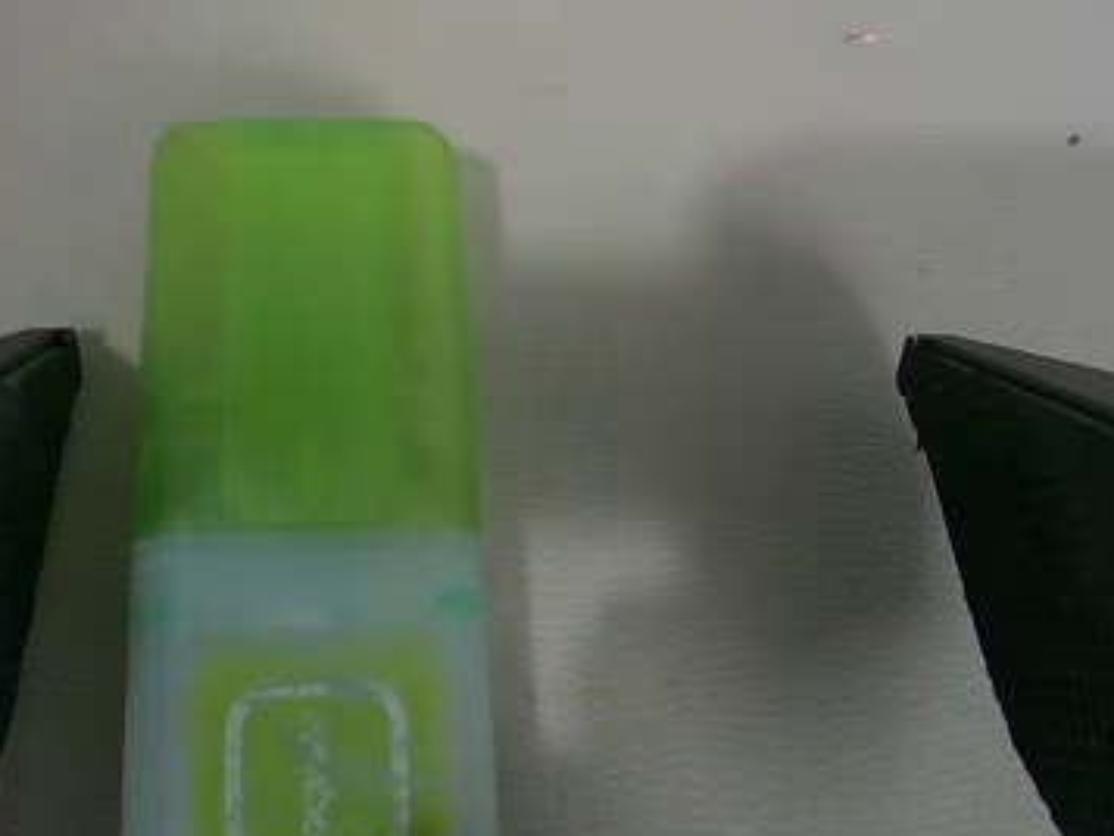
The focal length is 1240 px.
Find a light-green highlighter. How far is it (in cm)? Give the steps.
Position in the image: (301, 553)
Edge pixels: (132, 569), (485, 569)
Apparent size = 485 − 132 = 353 px
Actual size ≈ 2.3 cm
Distance = focal length × actual size / apparent size = 1240 × 2.3 / 353 = 8.1 cm
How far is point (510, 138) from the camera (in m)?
0.110
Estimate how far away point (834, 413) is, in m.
0.103
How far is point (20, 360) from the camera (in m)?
0.083
